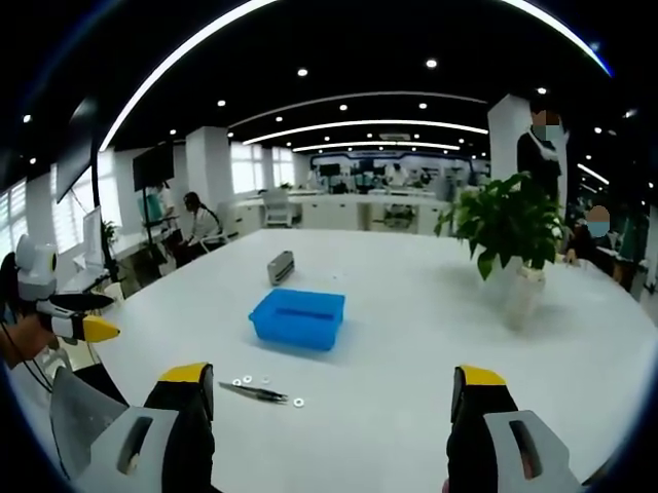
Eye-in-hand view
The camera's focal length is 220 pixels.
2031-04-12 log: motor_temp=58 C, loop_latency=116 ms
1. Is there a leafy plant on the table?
Yes, there is.
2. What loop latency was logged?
The logged loop latency was 116 ms.
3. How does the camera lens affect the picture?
Wide fisheye distortion with dark corners
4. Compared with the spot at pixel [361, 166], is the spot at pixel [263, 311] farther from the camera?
No
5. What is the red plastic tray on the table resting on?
The plastic tray is blue, not red, and it rests on the white tabletop.
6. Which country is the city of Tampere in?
Finland
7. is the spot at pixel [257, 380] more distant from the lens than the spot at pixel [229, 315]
No
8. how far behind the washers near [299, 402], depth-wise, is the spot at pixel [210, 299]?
0.278m
